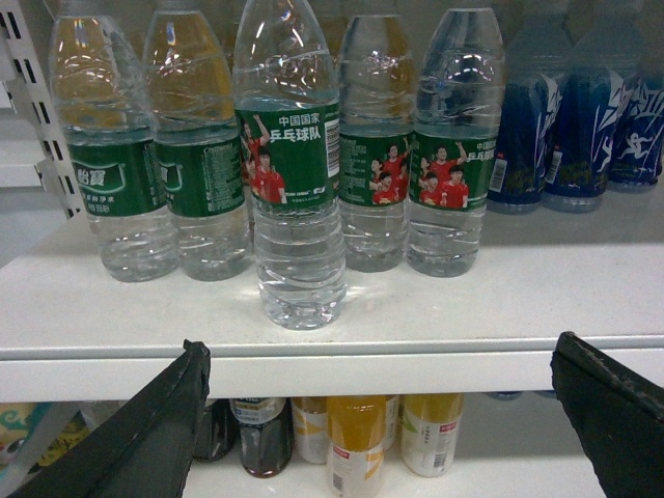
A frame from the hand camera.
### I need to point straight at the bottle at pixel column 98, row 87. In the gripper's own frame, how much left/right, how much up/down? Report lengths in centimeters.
left by 17.7 centimeters, up by 3.2 centimeters

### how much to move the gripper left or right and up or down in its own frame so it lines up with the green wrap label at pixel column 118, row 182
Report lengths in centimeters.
left by 17.6 centimeters, down by 3.2 centimeters

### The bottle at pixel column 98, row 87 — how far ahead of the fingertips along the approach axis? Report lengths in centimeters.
approx. 21.9 centimeters

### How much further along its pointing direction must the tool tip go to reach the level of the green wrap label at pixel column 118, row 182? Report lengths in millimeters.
approx. 211 millimeters

